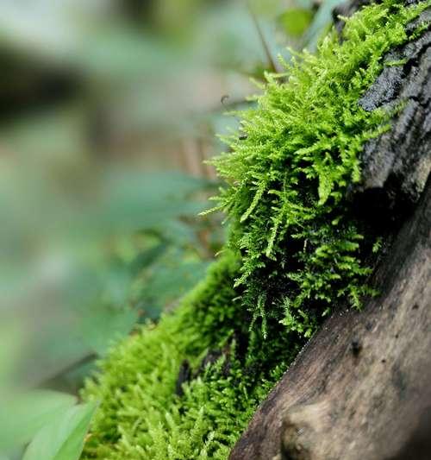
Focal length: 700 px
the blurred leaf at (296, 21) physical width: 1cm
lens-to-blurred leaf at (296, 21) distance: 28cm
